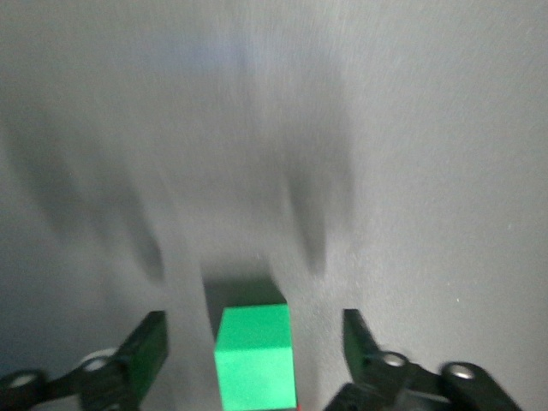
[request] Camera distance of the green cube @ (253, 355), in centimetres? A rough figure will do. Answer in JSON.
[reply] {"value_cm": 14}
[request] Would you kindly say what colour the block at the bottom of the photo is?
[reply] The block is bright green.
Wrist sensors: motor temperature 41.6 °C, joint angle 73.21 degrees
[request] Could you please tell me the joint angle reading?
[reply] The joint angle is 73.21 degrees.
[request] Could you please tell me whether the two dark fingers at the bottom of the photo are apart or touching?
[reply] They are apart
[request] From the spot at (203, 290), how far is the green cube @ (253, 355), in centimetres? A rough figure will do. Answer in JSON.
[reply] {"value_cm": 5}
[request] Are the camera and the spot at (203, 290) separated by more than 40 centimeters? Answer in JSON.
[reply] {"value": false}
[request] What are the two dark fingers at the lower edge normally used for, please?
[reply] Grasping and holding objects
